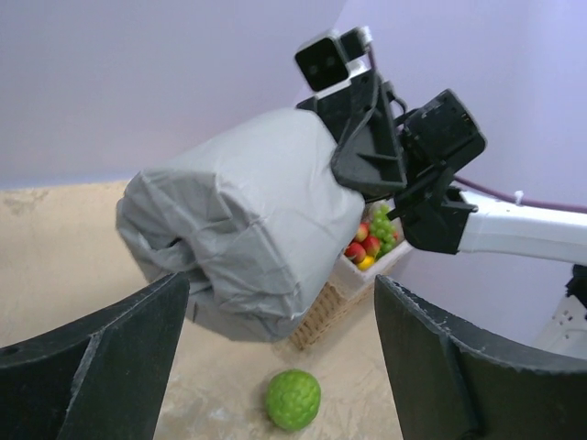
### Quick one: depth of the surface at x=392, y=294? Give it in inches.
4.7 inches

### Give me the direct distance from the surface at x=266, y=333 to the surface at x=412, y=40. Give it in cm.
81.6 centimeters

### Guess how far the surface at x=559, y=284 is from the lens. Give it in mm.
724 millimeters

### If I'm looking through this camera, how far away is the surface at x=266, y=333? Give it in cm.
17.9 centimeters

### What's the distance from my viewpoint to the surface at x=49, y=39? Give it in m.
0.469 meters

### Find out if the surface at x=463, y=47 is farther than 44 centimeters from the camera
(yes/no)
yes

